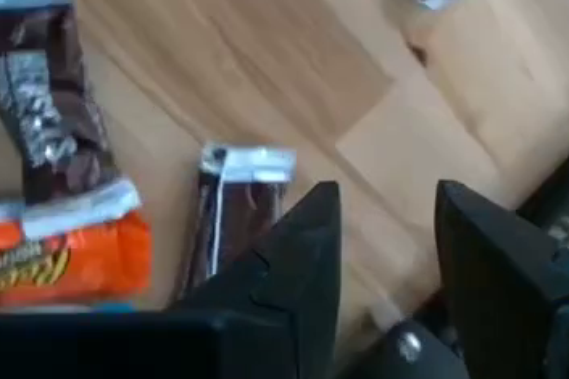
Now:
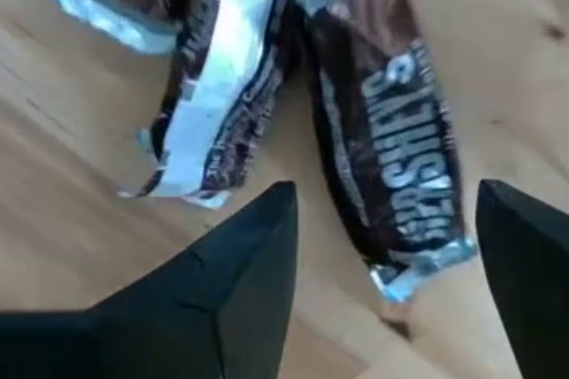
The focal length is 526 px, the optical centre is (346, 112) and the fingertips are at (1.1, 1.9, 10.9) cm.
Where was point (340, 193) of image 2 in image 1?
out of view
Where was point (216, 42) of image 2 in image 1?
out of view
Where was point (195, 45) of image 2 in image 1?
out of view
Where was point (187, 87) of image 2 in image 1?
out of view
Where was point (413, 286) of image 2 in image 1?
[439, 4]
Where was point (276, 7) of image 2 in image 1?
out of view
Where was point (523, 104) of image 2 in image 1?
out of view
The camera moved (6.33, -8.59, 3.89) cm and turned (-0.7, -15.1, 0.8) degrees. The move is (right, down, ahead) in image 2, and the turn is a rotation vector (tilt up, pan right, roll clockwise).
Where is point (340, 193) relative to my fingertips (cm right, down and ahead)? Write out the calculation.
In image 1: out of view, so can't triangulate
Estimated depth ≈ 12.3 cm
Right of the camera = (x − centre x) × depth / focal length = (340 − 346) × 12.3 / 526 = -0.1 cm
Down from the camera = (y − centre y) × depth / focal length = (193 − 112) × 12.3 / 526 = 1.9 cm
Offset = (right, down, depth) − fingertips = (-0.1, 1.9, 12.3) − (1.1, 1.9, 10.9) = (-1.2, 0.0, 1.4) cm
Between the fingers? maybe
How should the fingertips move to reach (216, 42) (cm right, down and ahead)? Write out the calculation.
In image 1: out of view, so can't triangulate
Estimated depth ≈ 10.2 cm
Right of the camera = (x − centre x) × depth / focal length = (216 − 346) × 10.2 / 526 = -2.5 cm
Down from the camera = (y − centre y) × depth / focal length = (42 − 112) × 10.2 / 526 = -1.4 cm
Offset = (right, down, depth) − fingertips = (-2.5, -1.4, 10.2) − (1.1, 1.9, 10.9) = (-3.6, -3.3, -0.7) cm
Between the fingers? no
